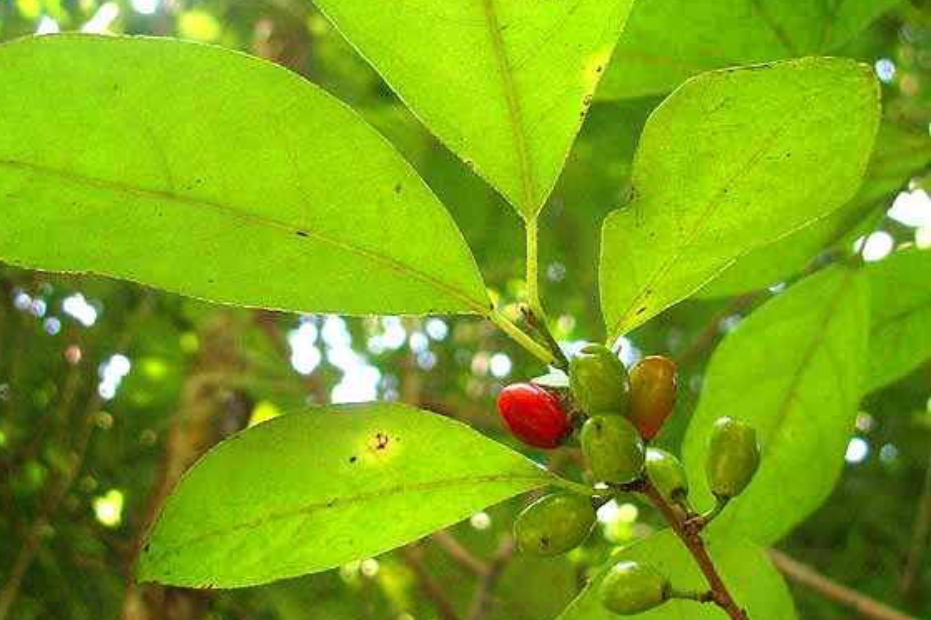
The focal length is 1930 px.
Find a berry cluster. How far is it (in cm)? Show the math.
Location: (619, 459)
Edge pixels: (572, 356), (675, 595)
Size in pixels = sqrt((675 - 572)**2 + (595 - 356)**2) = 260 px
Real size ~ 3.0 cm
Distance = focal length * real size / size in pixels = 1930 * 3.0 / 260 = 22.3 cm
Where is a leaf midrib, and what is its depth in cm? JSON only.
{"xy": [187, 201], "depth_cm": 22.6}
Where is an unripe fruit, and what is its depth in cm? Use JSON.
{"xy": [652, 394], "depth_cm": 22.5}
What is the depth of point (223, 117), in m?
0.226
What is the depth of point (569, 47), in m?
0.221
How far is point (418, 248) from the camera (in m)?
0.229
